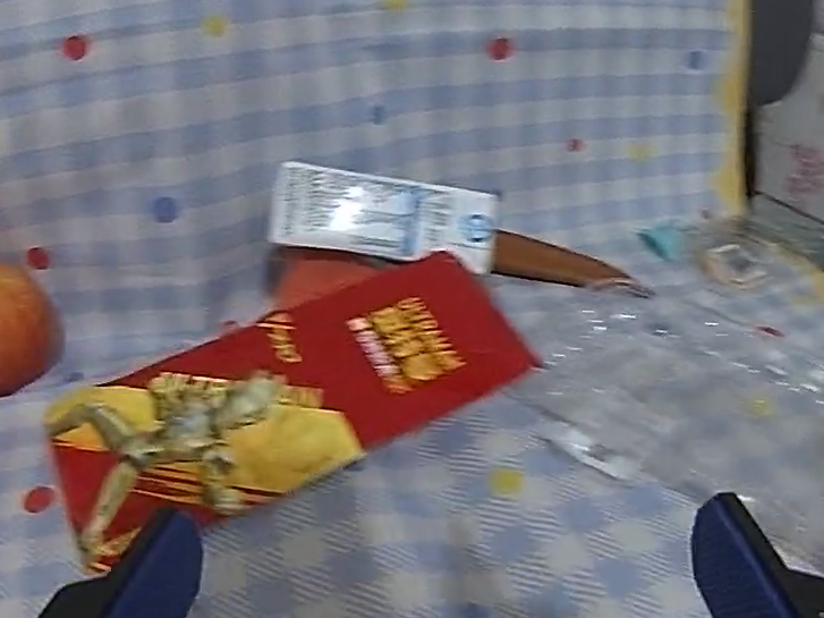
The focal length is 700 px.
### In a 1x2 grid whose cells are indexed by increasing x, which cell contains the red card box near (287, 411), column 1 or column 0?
column 0

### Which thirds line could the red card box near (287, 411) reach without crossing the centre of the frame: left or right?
left

